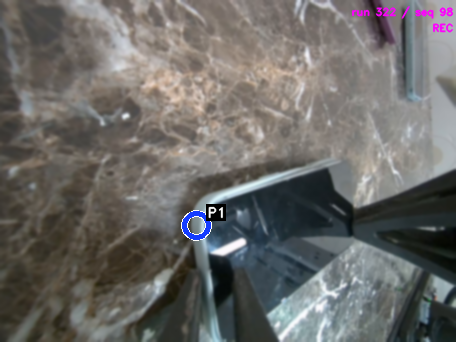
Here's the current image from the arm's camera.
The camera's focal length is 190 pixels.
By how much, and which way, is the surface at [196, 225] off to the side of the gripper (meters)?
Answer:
left: 0.009
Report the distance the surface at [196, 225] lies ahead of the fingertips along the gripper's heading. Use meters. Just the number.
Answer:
0.009
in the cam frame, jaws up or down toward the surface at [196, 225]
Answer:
up
